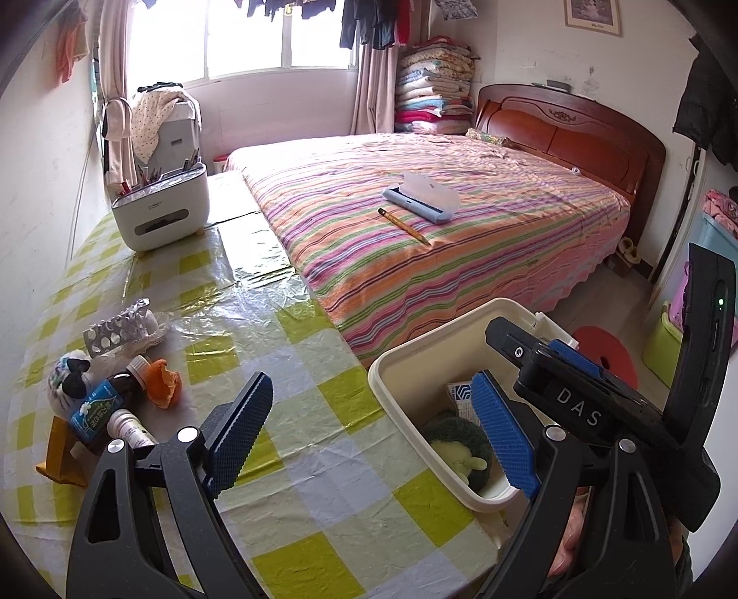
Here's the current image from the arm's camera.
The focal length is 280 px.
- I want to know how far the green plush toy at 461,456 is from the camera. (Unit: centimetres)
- 26.8 cm.
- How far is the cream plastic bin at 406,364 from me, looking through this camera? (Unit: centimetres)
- 27.4 cm.
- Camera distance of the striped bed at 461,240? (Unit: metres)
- 0.466 m.
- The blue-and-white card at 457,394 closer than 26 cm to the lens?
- Nope.
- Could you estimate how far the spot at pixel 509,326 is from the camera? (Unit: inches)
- 5.9 in.
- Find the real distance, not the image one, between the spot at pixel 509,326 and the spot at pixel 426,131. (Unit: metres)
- 2.644 m.
